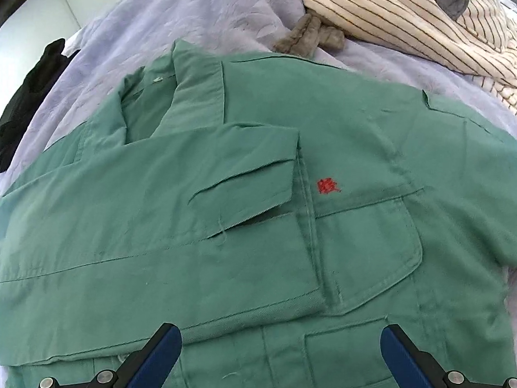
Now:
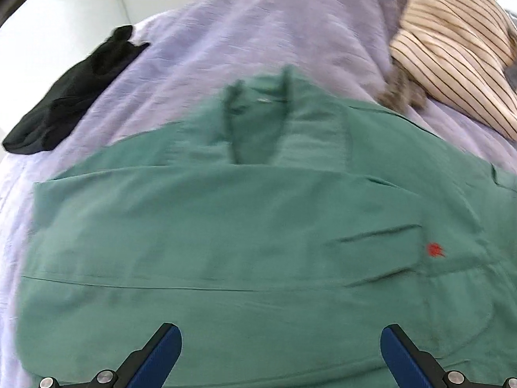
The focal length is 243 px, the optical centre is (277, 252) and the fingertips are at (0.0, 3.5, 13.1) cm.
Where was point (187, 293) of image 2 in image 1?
[88, 268]
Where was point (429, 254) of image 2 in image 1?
[319, 190]
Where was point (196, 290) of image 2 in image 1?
[94, 264]
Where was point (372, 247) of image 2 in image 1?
[233, 192]
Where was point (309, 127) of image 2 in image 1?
[190, 93]
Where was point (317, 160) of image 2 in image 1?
[194, 121]
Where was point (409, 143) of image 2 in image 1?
[299, 80]
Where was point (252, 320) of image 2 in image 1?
[132, 284]
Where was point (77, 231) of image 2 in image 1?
[20, 235]
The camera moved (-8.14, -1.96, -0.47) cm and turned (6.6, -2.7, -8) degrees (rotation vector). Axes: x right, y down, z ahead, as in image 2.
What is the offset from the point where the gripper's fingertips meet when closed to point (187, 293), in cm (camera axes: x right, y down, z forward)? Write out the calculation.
Same point in image 1: (88, 268)
Lens distortion: too large to triangulate
Depth ≈ 15.9 cm
Right of the camera ≈ -6.3 cm
Down from the camera ≈ 2.8 cm
Offset = (right, down, depth) − fingertips = (-6.3, 2.8, 15.9) − (0.0, 3.5, 13.1) = (-6.3, -0.7, 2.8) cm
Between the fingers? no
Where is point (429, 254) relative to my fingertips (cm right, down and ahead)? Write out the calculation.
Same point in image 1: (319, 190)
Lens distortion: too large to triangulate
Depth ≈ 16.3 cm
Right of the camera ≈ 11.9 cm
Down from the camera ≈ 0.1 cm
Offset = (right, down, depth) − fingertips = (11.9, 0.1, 16.3) − (0.0, 3.5, 13.1) = (11.9, -3.4, 3.2) cm
Between the fingers? no
